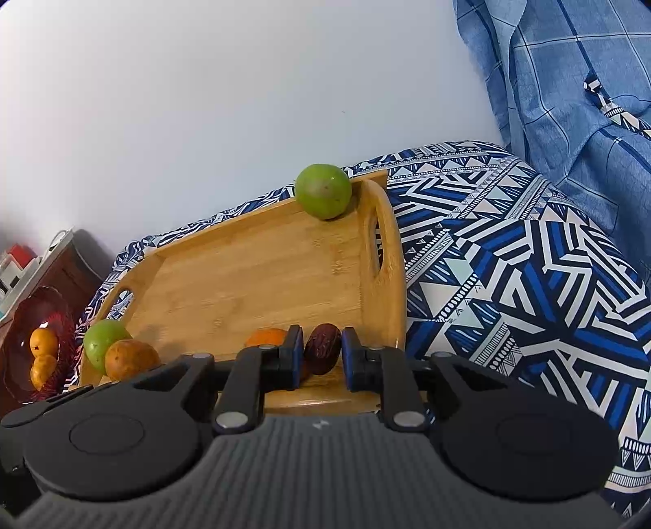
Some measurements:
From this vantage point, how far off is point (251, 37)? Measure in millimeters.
368 millimeters
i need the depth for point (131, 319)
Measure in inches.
12.9 inches
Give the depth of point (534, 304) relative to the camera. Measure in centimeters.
17.1 centimeters
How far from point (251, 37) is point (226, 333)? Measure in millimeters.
426 millimeters
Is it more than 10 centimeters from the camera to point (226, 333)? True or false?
true
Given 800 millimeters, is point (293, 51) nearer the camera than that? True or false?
true
